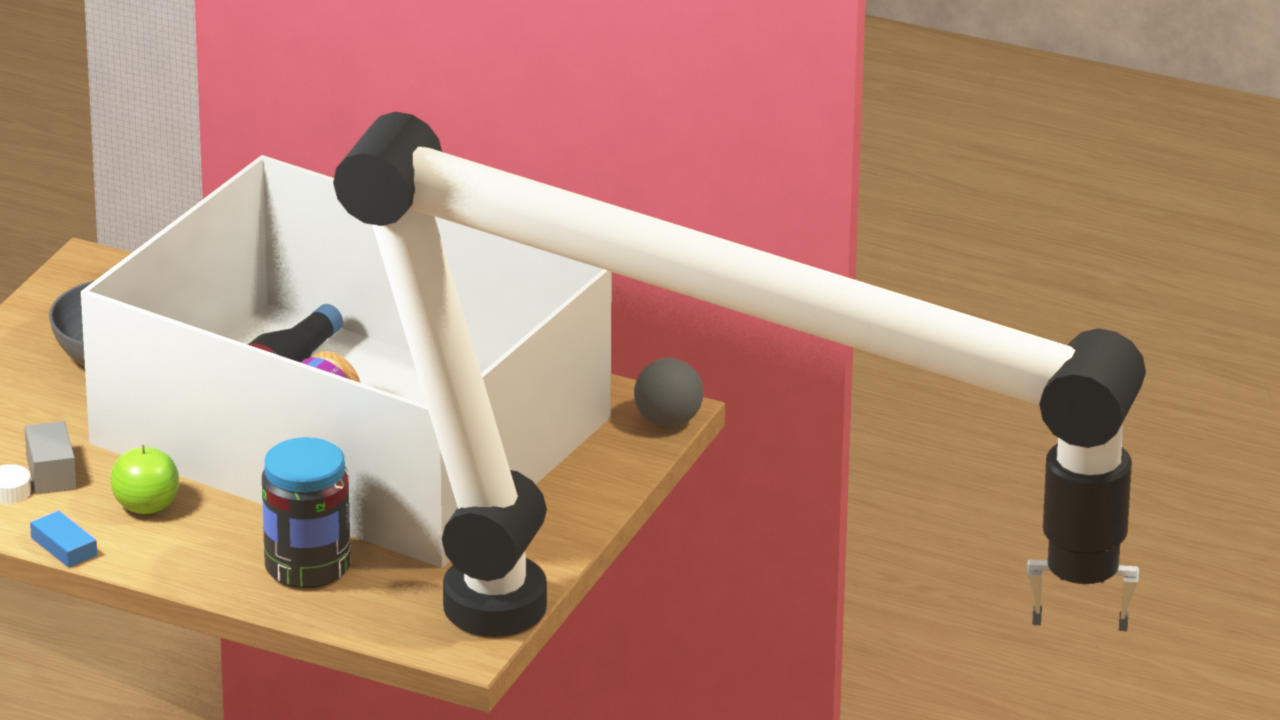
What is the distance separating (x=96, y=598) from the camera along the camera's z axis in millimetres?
4933

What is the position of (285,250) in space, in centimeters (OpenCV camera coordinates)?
(-34.9, -10.8, 527.5)

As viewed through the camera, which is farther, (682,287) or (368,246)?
(368,246)

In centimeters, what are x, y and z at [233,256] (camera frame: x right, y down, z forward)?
(-39.8, -10.1, 523.7)

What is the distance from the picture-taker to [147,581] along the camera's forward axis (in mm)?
4916

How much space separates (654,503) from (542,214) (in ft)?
1.742

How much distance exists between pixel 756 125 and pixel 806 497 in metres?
0.435

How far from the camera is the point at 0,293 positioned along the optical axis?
6.886 metres

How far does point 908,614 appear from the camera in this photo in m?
6.296

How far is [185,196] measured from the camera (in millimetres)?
6489

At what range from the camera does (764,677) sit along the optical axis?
18.750 feet

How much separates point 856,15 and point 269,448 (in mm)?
746

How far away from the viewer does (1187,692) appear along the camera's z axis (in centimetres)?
616.8

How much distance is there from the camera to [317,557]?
488.6 cm

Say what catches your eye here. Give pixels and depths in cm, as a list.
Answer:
- block [50,457]: 502.2 cm
- ball [668,392]: 510.0 cm

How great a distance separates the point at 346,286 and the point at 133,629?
3.663ft

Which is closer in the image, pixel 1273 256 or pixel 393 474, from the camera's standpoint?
pixel 393 474

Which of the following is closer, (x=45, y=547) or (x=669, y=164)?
(x=45, y=547)
